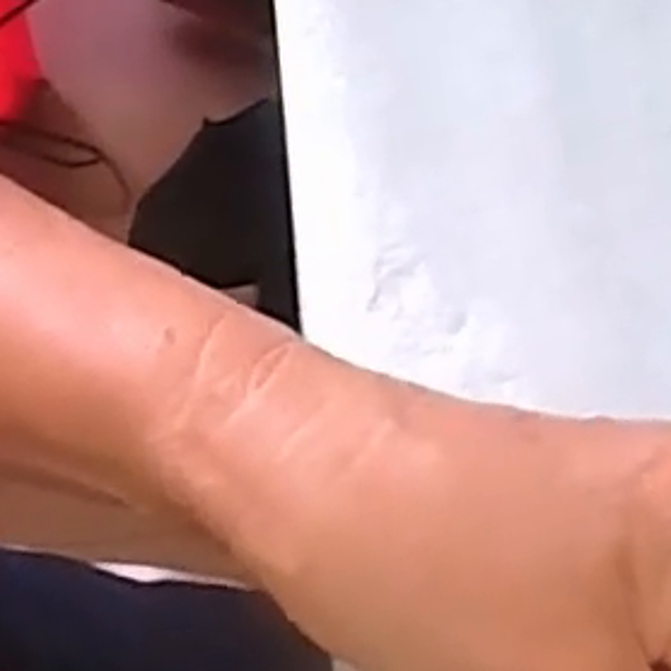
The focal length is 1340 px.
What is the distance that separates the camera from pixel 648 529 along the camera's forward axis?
224 mm

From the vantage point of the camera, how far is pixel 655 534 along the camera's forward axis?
0.223m

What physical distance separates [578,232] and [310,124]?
7.2cm

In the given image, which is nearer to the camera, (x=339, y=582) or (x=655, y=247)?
(x=339, y=582)

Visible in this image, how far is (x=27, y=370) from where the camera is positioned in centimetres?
25.7

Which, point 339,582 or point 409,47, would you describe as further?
point 409,47

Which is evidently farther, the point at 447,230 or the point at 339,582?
the point at 447,230

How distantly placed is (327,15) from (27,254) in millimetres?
121

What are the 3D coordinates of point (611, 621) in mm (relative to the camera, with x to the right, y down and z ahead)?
(45, 46, 222)

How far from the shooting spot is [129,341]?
25.2cm

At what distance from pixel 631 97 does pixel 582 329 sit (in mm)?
68

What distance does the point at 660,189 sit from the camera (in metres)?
0.336

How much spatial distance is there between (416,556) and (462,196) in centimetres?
12.8

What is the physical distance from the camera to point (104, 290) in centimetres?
26.1

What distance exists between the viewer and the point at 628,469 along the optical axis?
229 millimetres

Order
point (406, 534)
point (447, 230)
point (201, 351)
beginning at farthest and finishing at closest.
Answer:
point (447, 230) → point (201, 351) → point (406, 534)

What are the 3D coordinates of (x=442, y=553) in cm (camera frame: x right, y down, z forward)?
(1.8, 3.6, 22.5)

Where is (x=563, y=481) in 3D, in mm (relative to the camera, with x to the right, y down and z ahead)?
(38, 24, 229)

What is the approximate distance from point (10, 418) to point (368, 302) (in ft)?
0.308

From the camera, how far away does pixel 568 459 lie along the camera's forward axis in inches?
9.12

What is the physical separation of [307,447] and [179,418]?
0.95 inches

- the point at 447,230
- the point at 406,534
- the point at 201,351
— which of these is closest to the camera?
the point at 406,534

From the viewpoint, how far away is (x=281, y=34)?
0.348 m
